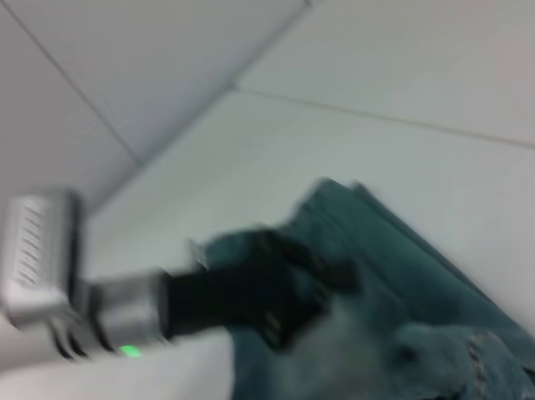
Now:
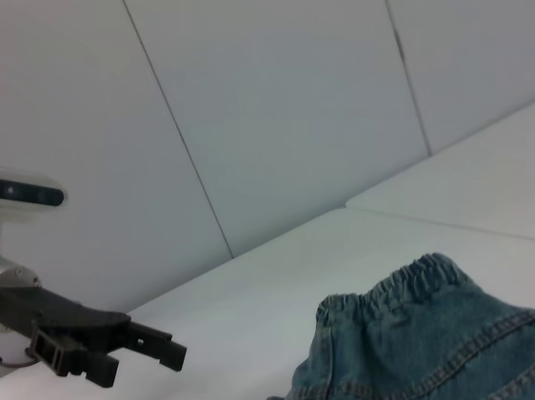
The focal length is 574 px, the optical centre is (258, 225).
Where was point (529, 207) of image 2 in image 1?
[409, 93]
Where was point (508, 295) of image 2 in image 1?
[393, 206]
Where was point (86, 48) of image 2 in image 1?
out of view
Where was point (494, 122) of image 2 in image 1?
out of view
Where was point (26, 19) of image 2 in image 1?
out of view
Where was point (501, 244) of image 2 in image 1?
[385, 144]
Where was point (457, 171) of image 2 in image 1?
[345, 45]
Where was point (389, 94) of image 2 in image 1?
out of view
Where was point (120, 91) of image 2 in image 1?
out of view
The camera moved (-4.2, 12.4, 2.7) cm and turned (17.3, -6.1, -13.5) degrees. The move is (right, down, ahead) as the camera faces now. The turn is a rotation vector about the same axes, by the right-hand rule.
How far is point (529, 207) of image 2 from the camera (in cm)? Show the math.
Same point in image 1: (409, 93)
Lens distortion: small
Corrected for the turn = (409, 93) rotated by (-17.3, 6.1, 13.5) degrees = (481, 313)
Parallax in y = 313 − 207 = 106 px
Pixels from centre = 313 − 225 = 88 px
Depth = (focal length × move down − pixels from centre × move ahead) ÷ parallax = (574 × 12.4 − 88 × 2.7) ÷ 106 = (7117.6 − 237.6) ÷ 106 = 6880 ÷ 106 = 64.9 cm
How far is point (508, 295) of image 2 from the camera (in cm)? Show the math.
Same point in image 1: (393, 206)
Lens distortion: small
Corrected for the turn = (393, 206) rotated by (-17.3, 6.1, 13.5) degrees = (447, 427)
Parallax in y = 427 − 295 = 132 px
Pixels from centre = 427 − 225 = 202 px
Depth = (focal length × move down − pixels from centre × move ahead) ÷ parallax = (574 × 12.4 − 202 × 2.7) ÷ 132 = (7117.6 − 545.4) ÷ 132 = 6572.2 ÷ 132 = 49.8 cm
